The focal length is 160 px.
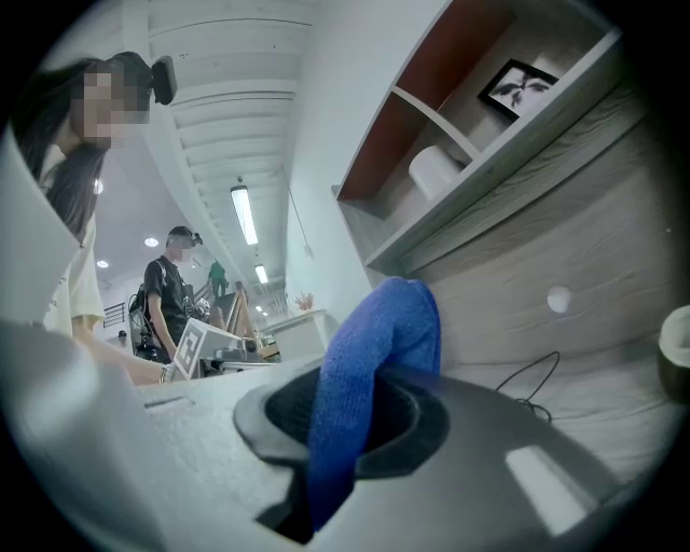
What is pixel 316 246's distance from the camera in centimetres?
130.8

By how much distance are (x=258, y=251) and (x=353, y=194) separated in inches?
139.29

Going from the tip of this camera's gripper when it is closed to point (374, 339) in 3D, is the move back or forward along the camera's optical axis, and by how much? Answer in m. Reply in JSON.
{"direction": "back", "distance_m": 0.029}

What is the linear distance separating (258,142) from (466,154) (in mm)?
2113

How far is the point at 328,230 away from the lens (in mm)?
1027

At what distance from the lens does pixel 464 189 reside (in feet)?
0.588

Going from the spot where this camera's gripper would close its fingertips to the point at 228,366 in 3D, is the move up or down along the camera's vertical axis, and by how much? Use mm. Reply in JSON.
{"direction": "down", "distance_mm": 42}

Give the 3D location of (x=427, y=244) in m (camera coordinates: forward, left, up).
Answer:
(0.357, -0.194, 0.072)

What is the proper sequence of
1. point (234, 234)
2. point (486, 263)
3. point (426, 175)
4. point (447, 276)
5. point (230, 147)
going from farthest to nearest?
1. point (234, 234)
2. point (230, 147)
3. point (447, 276)
4. point (486, 263)
5. point (426, 175)

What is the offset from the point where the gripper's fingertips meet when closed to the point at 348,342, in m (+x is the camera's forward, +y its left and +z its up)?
(-0.030, -0.008, 0.019)

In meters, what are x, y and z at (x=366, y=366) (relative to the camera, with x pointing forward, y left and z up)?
(0.071, -0.010, -0.044)

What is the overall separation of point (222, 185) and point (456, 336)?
2.643 m

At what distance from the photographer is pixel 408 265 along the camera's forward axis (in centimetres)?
42.9

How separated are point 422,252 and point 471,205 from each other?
0.531ft

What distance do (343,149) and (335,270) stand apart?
700 millimetres

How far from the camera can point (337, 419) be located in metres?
0.062

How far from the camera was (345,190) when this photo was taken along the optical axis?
16.56 inches

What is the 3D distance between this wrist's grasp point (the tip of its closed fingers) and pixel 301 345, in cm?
98.6

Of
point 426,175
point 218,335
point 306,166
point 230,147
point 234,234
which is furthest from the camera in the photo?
point 234,234

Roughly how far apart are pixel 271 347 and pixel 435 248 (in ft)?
5.403

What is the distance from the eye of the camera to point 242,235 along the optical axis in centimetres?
266.8

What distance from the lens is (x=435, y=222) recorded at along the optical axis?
0.883 ft

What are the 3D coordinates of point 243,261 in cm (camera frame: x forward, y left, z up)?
(339.9, 239.9, 30.8)

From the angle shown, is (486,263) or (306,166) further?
(306,166)

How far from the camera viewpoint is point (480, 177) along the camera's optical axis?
158 mm

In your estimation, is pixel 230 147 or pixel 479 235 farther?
pixel 230 147

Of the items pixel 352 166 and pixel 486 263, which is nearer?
pixel 486 263
